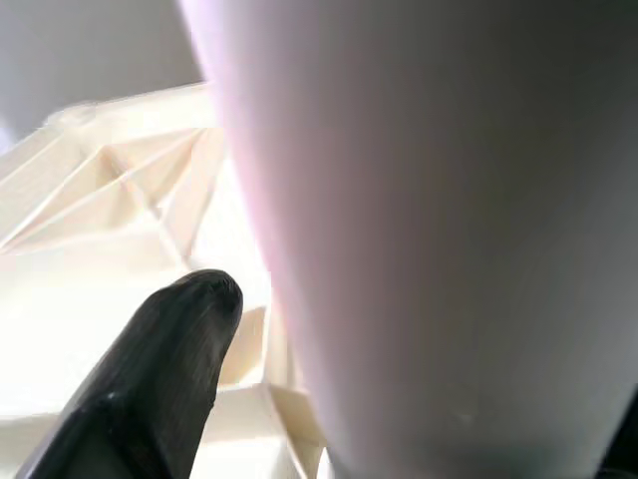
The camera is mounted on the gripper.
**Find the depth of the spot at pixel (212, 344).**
3.1 inches

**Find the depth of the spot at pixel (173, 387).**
2.5 inches

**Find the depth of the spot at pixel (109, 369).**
2.4 inches

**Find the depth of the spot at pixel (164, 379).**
2.5 inches

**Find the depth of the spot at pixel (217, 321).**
3.2 inches

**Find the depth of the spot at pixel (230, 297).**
3.4 inches

